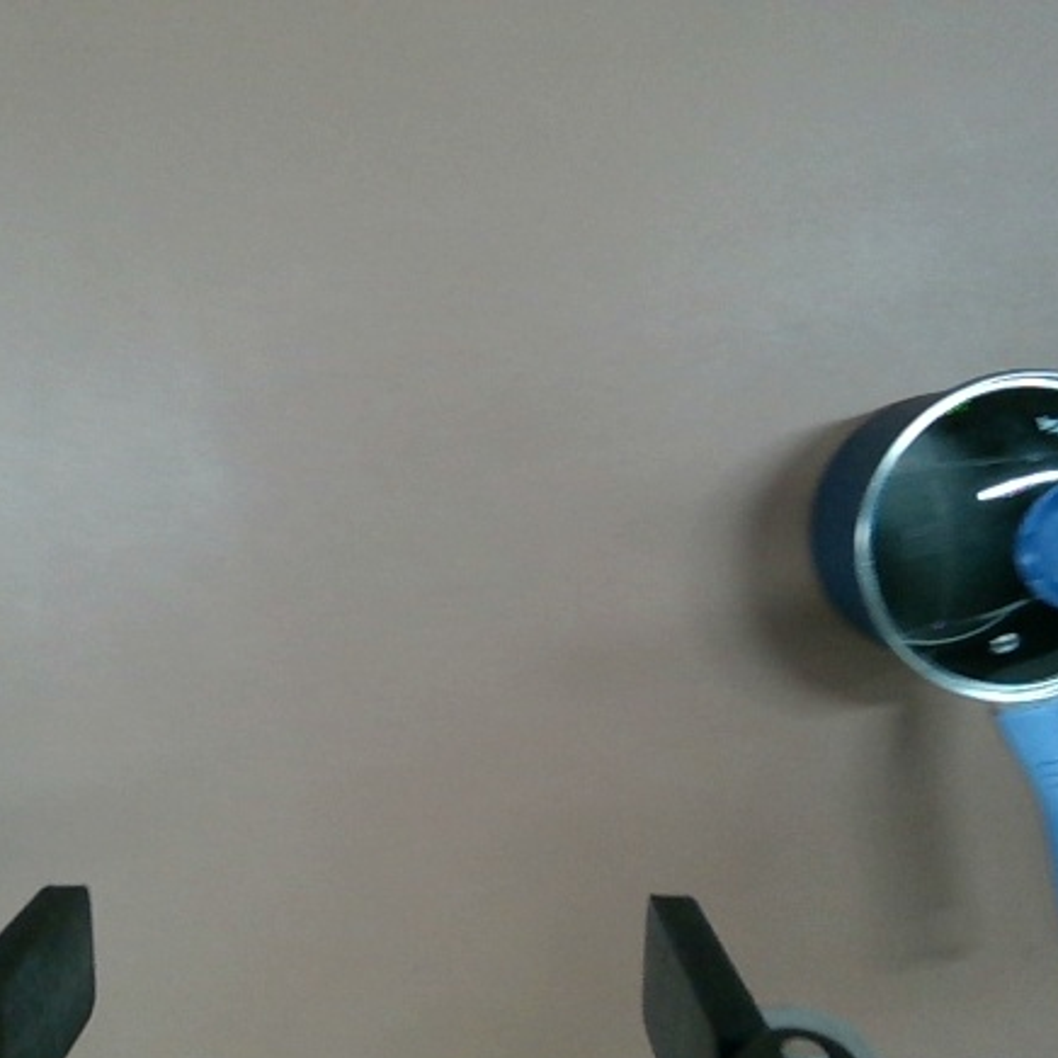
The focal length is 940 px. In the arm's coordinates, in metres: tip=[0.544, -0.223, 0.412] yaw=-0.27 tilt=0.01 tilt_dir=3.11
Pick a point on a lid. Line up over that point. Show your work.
Lid: pixel (1056, 532)
Where the gripper would land: (421, 631)
Offset right in the image ≈ 0.306 m
Offset up in the image ≈ 0.059 m
Image right, in the arm's axes = (cos(yaw), sin(yaw)) = (cos(-0.27), sin(-0.27)) = (0.964, -0.267)
Image up, in the arm's axes = (-sin(yaw), cos(yaw)) = (0.267, 0.964)
Move = offset right * image right + offset up * image up = 0.306 * (0.964, -0.267) + 0.059 * (0.267, 0.964) = (0.311, -0.025) m
Goal = tip + move = (0.544, -0.223) + (0.311, -0.025) = (0.855, -0.248) m
Length of the move = sqrt(0.311^2 + (-0.025)^2) = 0.312 m
Lined up before moving (within 0.02 m)? 0.312 >= 0.02, so no
